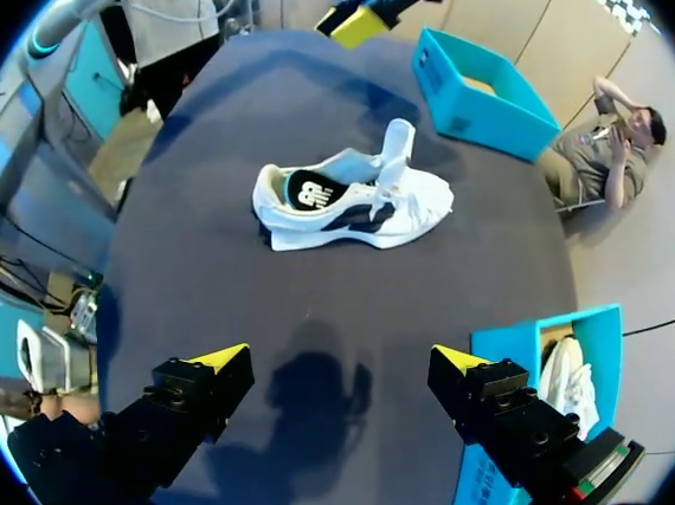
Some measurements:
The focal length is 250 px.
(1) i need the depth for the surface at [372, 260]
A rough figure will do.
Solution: 36 centimeters
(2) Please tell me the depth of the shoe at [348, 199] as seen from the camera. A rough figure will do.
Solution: 27 centimeters
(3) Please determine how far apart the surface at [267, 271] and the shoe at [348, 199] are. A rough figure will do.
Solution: 16 centimeters
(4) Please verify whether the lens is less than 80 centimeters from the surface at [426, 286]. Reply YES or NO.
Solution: YES
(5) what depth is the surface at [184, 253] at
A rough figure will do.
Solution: 34 centimeters
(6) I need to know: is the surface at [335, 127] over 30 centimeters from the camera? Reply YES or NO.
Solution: YES
